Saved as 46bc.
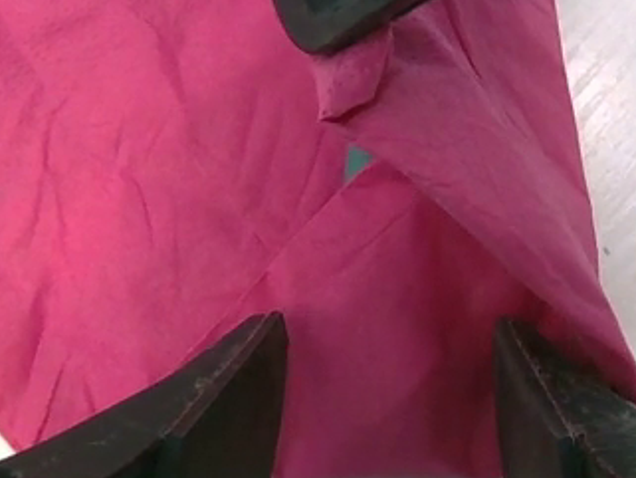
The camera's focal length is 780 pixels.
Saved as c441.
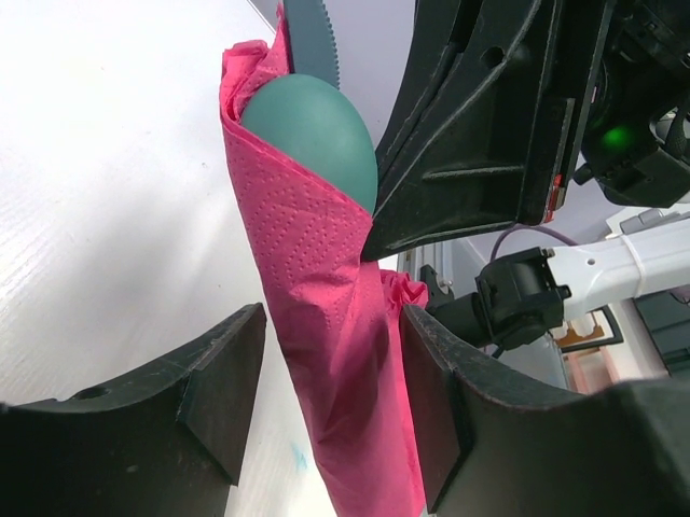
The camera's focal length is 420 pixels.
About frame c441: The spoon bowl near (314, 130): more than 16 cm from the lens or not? No.
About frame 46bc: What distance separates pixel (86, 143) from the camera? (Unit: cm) ~18.9 cm.
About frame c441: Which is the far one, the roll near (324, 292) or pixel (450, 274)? Pixel (450, 274).
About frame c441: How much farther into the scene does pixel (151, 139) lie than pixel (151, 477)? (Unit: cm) ~22.8 cm.
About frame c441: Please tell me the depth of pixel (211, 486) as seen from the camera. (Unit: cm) ~9.3 cm.
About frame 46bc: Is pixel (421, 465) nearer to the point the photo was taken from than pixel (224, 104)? Yes.
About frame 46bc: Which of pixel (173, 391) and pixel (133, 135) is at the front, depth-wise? Pixel (173, 391).
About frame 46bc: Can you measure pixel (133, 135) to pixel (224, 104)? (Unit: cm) ~2.2 cm.
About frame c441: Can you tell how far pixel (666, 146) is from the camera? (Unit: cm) ~23.2 cm.
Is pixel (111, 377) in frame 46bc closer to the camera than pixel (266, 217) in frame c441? No.
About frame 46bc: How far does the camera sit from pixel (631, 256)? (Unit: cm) ~17.1 cm.
